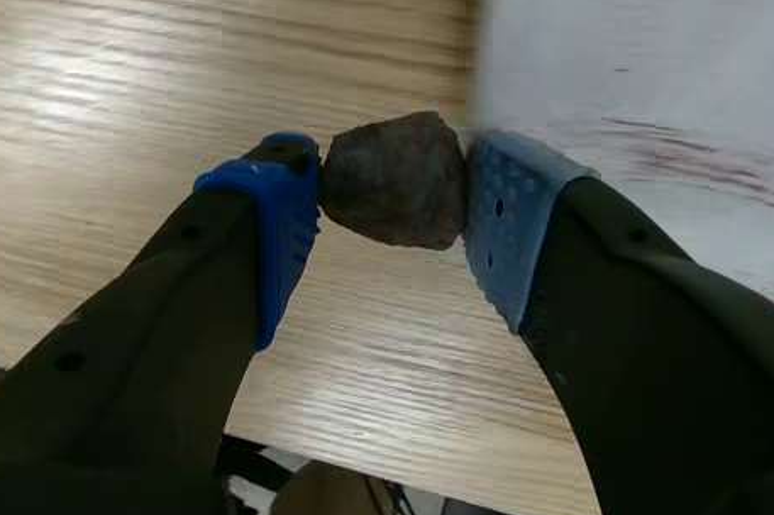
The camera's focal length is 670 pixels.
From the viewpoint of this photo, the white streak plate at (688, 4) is 94 mm away.
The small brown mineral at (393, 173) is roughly 29 mm across.
